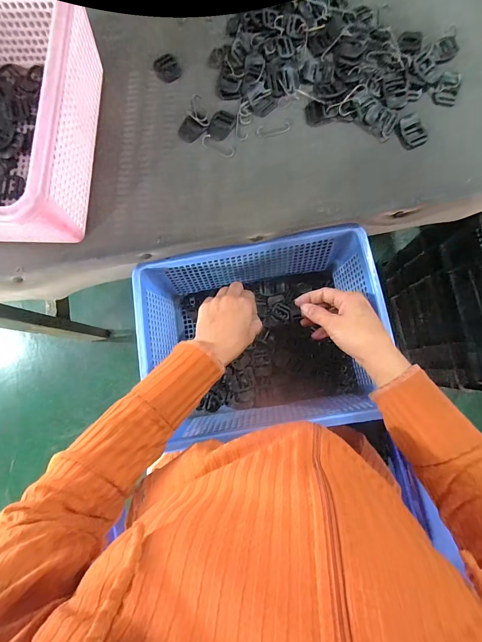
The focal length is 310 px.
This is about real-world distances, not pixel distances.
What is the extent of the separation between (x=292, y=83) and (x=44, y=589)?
547mm

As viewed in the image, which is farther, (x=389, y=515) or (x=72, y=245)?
(x=72, y=245)

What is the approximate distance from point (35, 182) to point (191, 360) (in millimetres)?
212

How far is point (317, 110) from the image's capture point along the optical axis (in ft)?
1.295

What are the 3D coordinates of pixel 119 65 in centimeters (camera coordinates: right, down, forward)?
(-16.4, -34.7, 42.4)

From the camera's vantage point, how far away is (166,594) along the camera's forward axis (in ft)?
0.503

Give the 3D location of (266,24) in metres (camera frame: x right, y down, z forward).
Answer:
(0.033, -0.390, 0.410)

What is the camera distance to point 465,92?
0.388 metres

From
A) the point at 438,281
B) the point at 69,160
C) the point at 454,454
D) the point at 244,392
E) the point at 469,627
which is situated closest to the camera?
the point at 469,627

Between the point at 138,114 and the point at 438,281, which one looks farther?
the point at 438,281

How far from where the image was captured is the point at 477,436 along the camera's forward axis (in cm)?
28.9

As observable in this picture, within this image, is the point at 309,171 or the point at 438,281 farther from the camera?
the point at 438,281

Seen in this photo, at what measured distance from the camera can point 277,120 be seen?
1.309ft

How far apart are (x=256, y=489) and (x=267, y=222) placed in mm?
291

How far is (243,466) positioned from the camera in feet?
0.794

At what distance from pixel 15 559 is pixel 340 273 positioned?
0.449 m

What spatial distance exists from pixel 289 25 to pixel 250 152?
0.182m

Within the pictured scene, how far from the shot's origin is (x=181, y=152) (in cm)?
39.8

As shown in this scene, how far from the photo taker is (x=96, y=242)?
1.277 ft

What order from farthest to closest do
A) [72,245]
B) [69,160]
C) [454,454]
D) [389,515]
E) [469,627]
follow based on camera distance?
[72,245] > [69,160] > [454,454] > [389,515] > [469,627]

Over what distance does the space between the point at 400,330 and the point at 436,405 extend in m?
0.647

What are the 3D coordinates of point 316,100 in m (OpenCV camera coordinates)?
(0.095, -0.278, 0.394)

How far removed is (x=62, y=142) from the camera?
0.317 m
